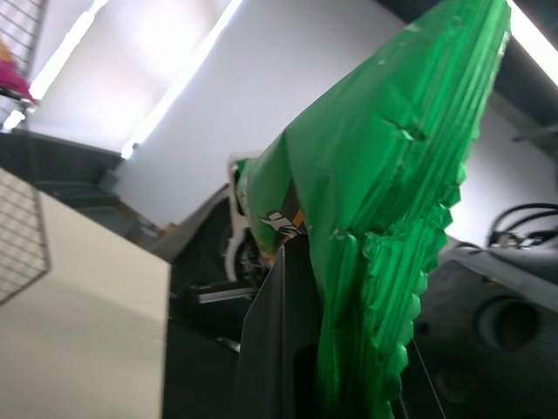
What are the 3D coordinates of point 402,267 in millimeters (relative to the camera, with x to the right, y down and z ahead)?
(23, 10, 63)

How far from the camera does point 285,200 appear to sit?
0.096 meters

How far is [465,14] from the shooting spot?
0.061 meters

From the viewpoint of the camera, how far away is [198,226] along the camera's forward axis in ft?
2.783

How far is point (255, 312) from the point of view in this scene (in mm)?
77

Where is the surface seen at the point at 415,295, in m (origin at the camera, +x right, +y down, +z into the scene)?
(0.026, 0.015, 0.064)

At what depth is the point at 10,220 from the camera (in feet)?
1.686

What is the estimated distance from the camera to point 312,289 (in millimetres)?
70

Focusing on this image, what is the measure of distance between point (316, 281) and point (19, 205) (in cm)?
67.4

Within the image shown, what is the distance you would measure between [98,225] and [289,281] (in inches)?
30.90

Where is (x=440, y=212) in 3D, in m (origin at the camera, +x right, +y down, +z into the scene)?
(0.031, 0.000, 0.064)

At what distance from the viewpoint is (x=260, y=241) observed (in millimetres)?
121

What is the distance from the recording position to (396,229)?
0.063 metres

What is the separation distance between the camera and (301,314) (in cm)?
6.6
